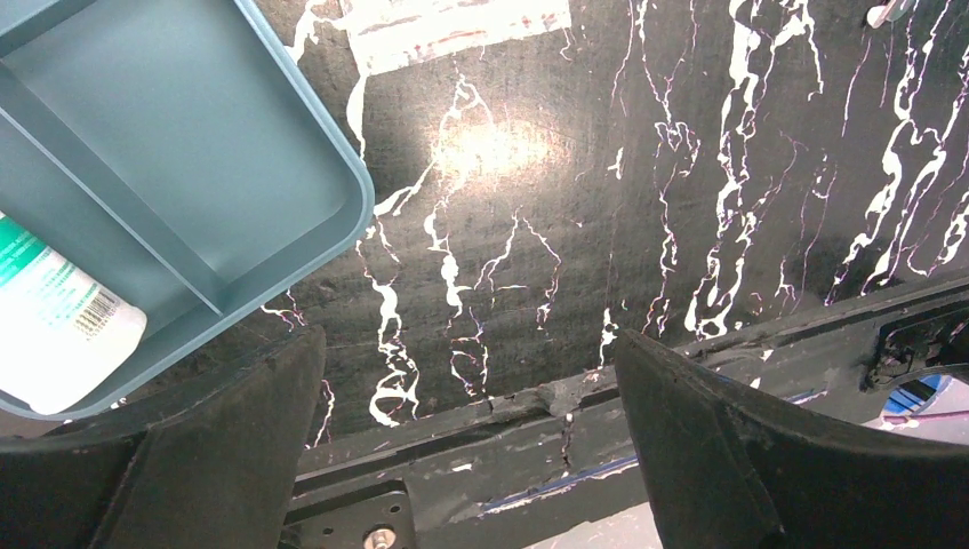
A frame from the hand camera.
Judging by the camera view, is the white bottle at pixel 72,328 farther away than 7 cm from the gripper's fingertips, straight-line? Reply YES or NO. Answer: YES
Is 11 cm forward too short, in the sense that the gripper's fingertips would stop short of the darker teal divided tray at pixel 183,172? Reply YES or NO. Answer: NO
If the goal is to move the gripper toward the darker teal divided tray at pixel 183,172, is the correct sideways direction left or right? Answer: left
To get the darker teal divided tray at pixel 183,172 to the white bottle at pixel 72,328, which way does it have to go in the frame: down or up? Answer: down
